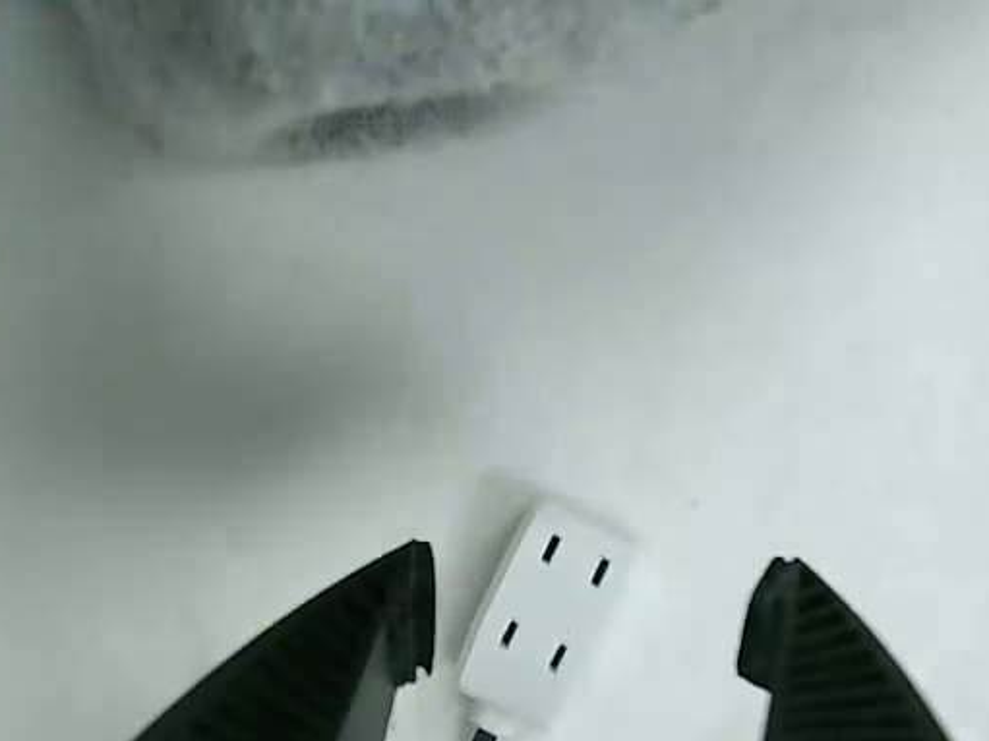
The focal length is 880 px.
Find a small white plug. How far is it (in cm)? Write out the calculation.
Location: (562, 575)
Endpoints: (489, 729), (590, 518)
Size in pixels = sqrt((590 - 489)^2 + (729 - 518)^2) = 234 px
True size ≈ 6.1 cm
Distance from the camera = focal length * true size / size in pixels = 880 * 6.1 / 234 = 22.9 cm
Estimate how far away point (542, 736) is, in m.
0.23
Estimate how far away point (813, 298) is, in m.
0.23
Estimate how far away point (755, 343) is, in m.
0.23
